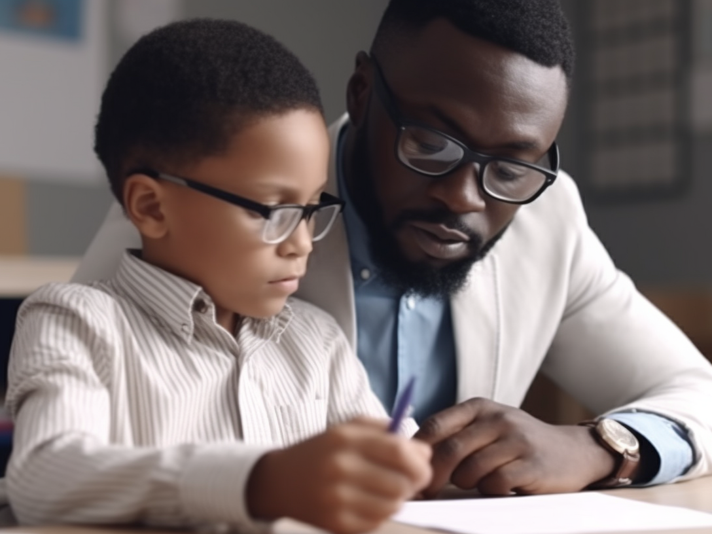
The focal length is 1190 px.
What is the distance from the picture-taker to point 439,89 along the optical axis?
1261mm

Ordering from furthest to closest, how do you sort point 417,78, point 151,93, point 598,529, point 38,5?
point 38,5 → point 417,78 → point 151,93 → point 598,529

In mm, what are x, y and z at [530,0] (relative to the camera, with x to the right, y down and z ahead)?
(192, -294, 1311)

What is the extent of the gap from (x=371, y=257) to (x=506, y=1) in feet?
1.09

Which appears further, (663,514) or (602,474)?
(602,474)

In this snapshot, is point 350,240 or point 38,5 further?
point 38,5

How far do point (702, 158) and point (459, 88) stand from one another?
2.52 meters

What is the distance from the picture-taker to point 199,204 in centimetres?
101

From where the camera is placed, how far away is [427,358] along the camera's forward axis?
4.80 feet

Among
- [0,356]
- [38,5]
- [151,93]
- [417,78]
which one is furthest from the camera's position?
[38,5]

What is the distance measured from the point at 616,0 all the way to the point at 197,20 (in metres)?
3.07

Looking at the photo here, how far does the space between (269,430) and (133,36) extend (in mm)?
2525

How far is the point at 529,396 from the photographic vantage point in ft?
10.6

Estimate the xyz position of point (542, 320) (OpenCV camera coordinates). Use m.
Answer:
(0.24, 0.07, 1.52)

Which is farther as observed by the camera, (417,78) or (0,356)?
(0,356)

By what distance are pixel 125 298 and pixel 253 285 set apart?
111 millimetres

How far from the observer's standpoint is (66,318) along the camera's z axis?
3.07 ft

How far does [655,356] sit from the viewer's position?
4.92 feet

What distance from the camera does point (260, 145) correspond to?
3.27 ft

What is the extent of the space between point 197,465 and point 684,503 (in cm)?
51

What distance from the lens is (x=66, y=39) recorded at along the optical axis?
323 cm

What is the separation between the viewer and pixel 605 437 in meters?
1.20

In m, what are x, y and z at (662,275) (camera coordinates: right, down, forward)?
(0.95, 0.03, 3.70)
